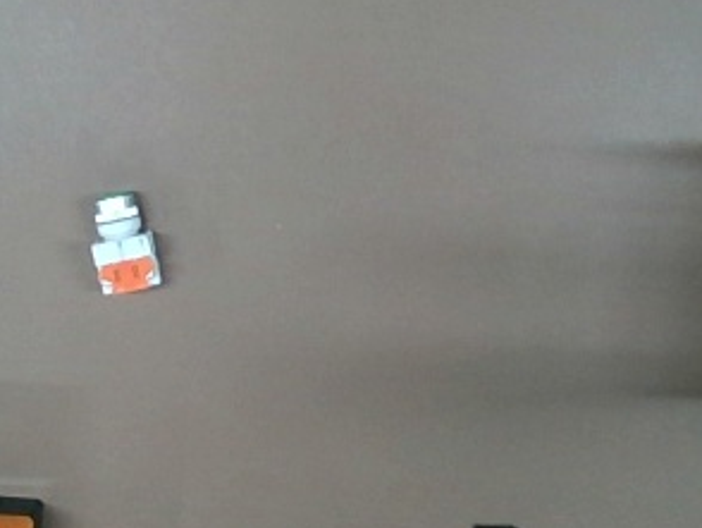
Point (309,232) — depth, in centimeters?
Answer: Its depth is about 61.1 cm.
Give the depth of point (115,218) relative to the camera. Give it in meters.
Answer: I'd estimate 0.570 m.
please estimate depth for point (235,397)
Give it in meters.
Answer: Somewhere near 0.621 m.
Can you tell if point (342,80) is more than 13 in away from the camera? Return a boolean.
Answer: True
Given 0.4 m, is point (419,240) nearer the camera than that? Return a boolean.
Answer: False
